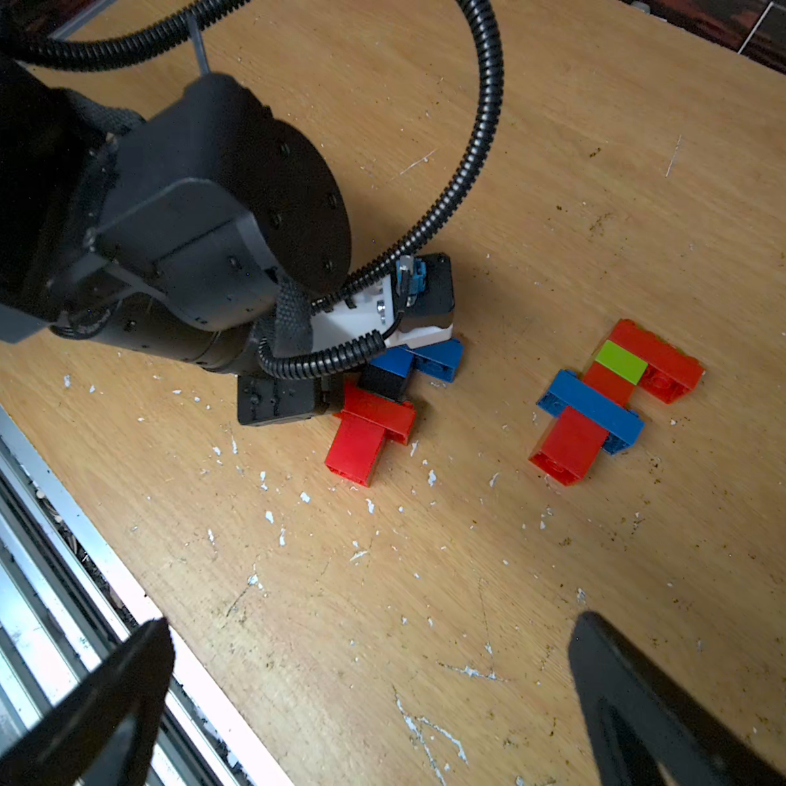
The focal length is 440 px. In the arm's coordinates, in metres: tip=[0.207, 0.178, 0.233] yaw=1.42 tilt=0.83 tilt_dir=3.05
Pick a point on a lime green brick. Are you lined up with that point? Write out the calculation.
Lime green brick: pixel (616, 358)
Going straight down, the gripper lands at: (384, 593)
Offset right in the picture ≈ 0.167 m
Offset up in the picture ≈ 0.146 m
Picture right, in the arm's axes = (cos(yaw), sin(yaw)) = (cos(1.42), sin(1.42)) = (0.150, 0.989)
Picture up, in the arm's axes = (-sin(yaw), cos(yaw)) = (-0.989, 0.150)
Move = offset right × picture right + offset up × picture up = 0.167 × (0.150, 0.989) + 0.146 × (-0.989, 0.150) = (-0.119, 0.187) m
New position = tip + move = (0.207, 0.178) + (-0.119, 0.187) = (0.088, 0.365) m
Distance to move = √((-0.119)² + 0.187²) = 0.222 m
Lined up (within 0.02 m)? 0.222 ≥ 0.02, so no
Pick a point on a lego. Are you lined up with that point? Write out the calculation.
Lego: pixel (673, 374)
Going straight down, the gripper lands at: (384, 593)
Offset right in the picture ≈ 0.203 m
Offset up in the picture ≈ 0.133 m
Picture right, in the arm's axes = (cos(yaw), sin(yaw)) = (cos(1.42), sin(1.42)) = (0.150, 0.989)
Picture up, in the arm's axes = (-sin(yaw), cos(yaw)) = (-0.989, 0.150)
Move = offset right × picture right + offset up × picture up = 0.203 × (0.150, 0.989) + 0.133 × (-0.989, 0.150) = (-0.101, 0.221) m
New position = tip + move = (0.207, 0.178) + (-0.101, 0.221) = (0.106, 0.399) m
Distance to move = √((-0.101)² + 0.221²) = 0.243 m
Lined up (within 0.02 m)? 0.243 ≥ 0.02, so no
